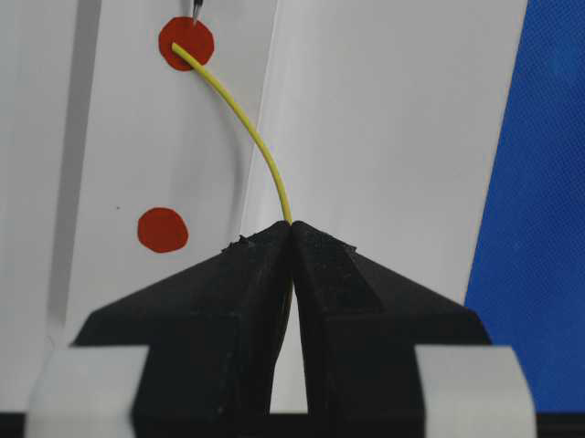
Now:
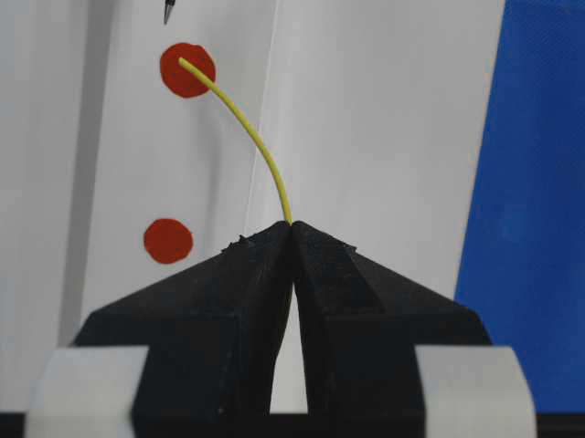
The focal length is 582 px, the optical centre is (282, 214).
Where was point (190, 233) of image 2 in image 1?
[210, 34]
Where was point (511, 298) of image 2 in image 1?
[557, 142]
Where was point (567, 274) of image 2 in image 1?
out of view
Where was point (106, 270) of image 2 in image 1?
[116, 76]
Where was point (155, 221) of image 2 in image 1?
[172, 19]
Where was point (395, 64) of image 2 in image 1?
out of view
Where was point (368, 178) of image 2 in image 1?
out of view
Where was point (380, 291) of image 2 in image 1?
on the gripper
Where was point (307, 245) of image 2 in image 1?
on the gripper
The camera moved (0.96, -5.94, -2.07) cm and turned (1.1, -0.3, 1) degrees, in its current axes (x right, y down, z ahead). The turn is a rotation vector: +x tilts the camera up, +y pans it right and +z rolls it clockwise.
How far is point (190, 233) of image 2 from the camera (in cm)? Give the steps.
In image 1: (210, 34)
Lens distortion: small
Corrected for the turn = (210, 34) rotated by (-1.1, 0.3, -1) degrees = (210, 48)
Shift in y = 48 - 233 = -185 px
Pixels from centre = 48 - 214 = -166 px
Depth = (focal length * move down - pixels from centre * move ahead) / shift = (582 * (-5.94) - (-166) * (-2.07)) / (-185) = (-3457.08 - 343.62) / (-185) = -3800.7 / (-185) = 20.5 cm
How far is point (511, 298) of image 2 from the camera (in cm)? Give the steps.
In image 1: (557, 142)
Lens distortion: small
Corrected for the turn = (557, 142) rotated by (-1.1, 0.3, -1) degrees = (559, 148)
Shift in y = 148 - 298 = -150 px
Pixels from centre = 148 - 214 = -66 px
Depth = (focal length * move down - pixels from centre * move ahead) / shift = (582 * (-5.94) - (-66) * (-2.07)) / (-150) = (-3457.08 - 136.62) / (-150) = -3593.7 / (-150) = 24.0 cm
